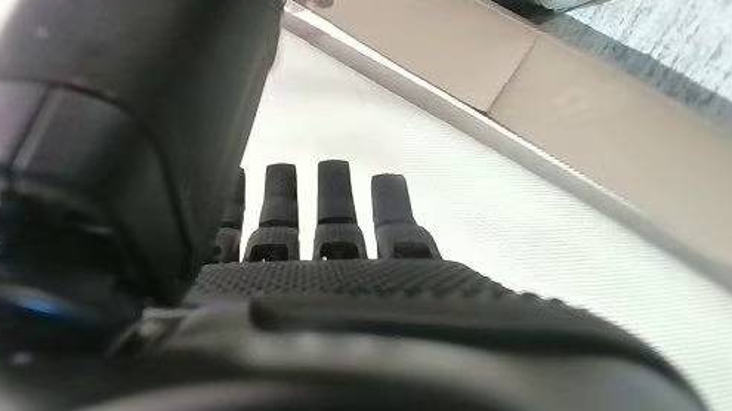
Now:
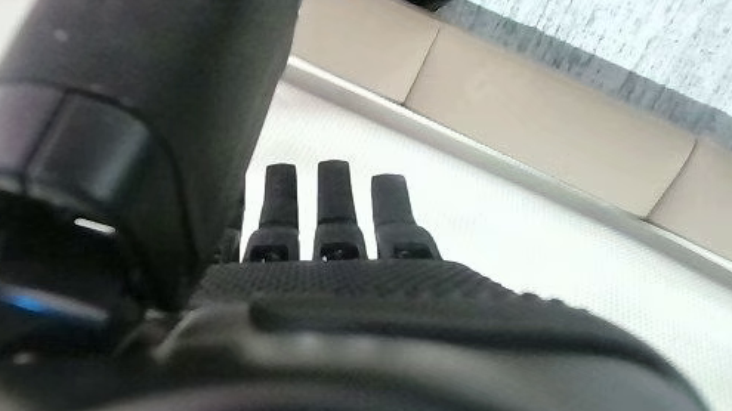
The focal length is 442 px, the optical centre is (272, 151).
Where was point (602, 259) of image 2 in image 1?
[695, 306]
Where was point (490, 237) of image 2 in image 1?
[564, 260]
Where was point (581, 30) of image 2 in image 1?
[704, 64]
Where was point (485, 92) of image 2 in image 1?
[581, 110]
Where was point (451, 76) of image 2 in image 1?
[544, 89]
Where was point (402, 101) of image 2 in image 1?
[485, 109]
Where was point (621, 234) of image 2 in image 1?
[722, 284]
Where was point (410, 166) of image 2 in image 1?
[483, 173]
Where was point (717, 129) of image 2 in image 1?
out of view
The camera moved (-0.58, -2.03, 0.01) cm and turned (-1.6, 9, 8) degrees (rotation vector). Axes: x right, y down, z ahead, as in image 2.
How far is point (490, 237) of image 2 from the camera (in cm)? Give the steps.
In image 1: (564, 260)
Lens distortion: small
Without the rotation = (564, 260) rotated by (1.6, -9, -8) degrees = (482, 205)
Shift in y = 205 - 237 = -32 px
Pixels from centre = 205 - 151 = 54 px
Depth = (focal length * move down - pixels from centre * move ahead) / shift = (442 * (-2.03) - 54 * 0.01) / (-32) = (-897.26 - 0.54) / (-32) = -897.8 / (-32) = 28.1 cm
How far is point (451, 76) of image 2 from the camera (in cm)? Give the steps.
In image 1: (544, 89)
Lens distortion: small
Without the rotation = (544, 89) rotated by (1.6, -9, -8) degrees = (446, 52)
Shift in y = 52 - 76 = -24 px
Pixels from centre = 52 - 151 = -99 px
Depth = (focal length * move down - pixels from centre * move ahead) / shift = (442 * (-2.03) - (-99) * 0.01) / (-24) = (-897.26 - (-0.99)) / (-24) = -896.27 / (-24) = 37.3 cm
